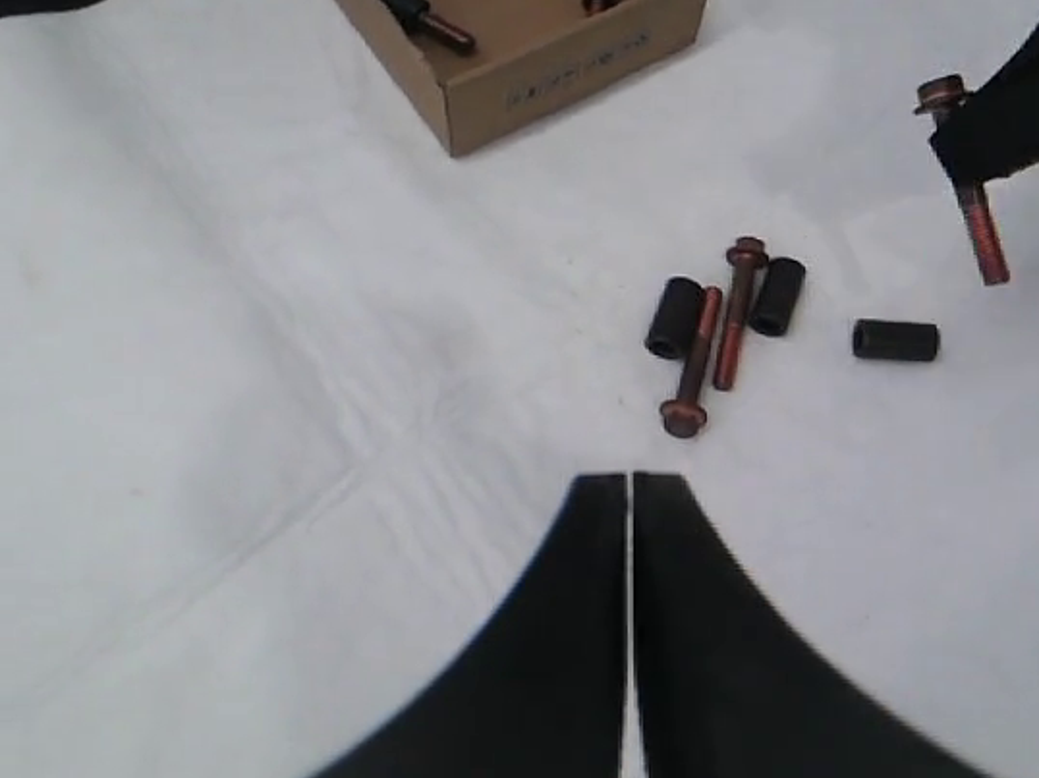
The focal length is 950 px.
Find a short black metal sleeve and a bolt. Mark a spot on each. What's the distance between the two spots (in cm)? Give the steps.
Short black metal sleeve: at (676, 321), depth ≈ 41.2 cm
Bolt: at (748, 255), depth ≈ 43.5 cm
Gap across the image ≈ 4.5 cm
Depth gap = 43.5 − 41.2 = 2.3 cm
Total distance = √(gap across the image² + depth gap²) = √(4.5² + 2.3²) = 5.1 cm
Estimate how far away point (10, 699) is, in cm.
33.8
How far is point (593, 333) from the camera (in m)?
0.424
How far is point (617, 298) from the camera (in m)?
0.433
